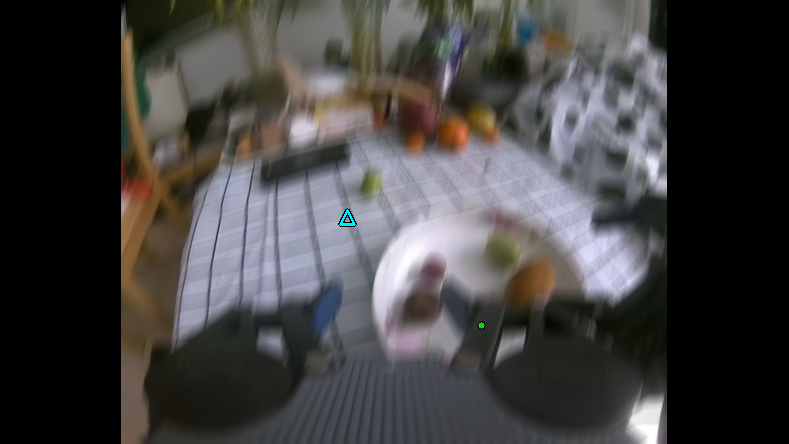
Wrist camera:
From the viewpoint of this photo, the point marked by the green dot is 7.7cm away.
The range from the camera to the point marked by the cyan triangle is 30.5cm.
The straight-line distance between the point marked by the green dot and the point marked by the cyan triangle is 24.6cm.
